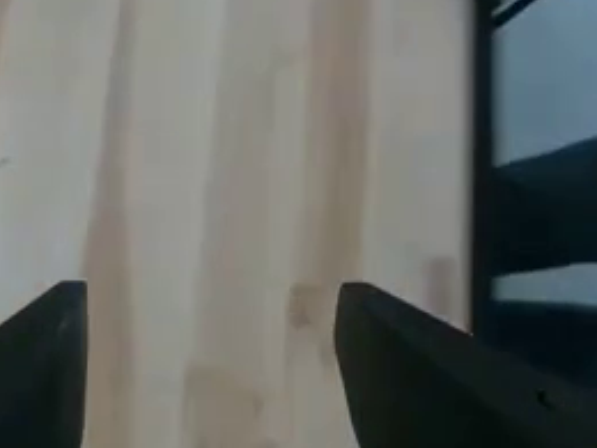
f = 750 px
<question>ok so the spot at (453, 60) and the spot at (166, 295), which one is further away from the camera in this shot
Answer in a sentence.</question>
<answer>I think the spot at (453, 60).</answer>
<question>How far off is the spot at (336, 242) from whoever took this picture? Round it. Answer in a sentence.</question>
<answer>That's 33 cm.</answer>
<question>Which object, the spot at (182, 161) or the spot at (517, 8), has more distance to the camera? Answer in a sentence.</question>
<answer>The spot at (517, 8), it's more distant.</answer>
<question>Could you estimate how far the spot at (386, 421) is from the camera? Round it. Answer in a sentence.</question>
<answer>It's roughly 9 cm from the lens.</answer>
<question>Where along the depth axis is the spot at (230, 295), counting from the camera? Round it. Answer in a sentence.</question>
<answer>The spot at (230, 295) sits about 29 cm away.</answer>
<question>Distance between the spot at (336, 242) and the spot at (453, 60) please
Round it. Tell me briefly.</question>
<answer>Around 12 cm.</answer>
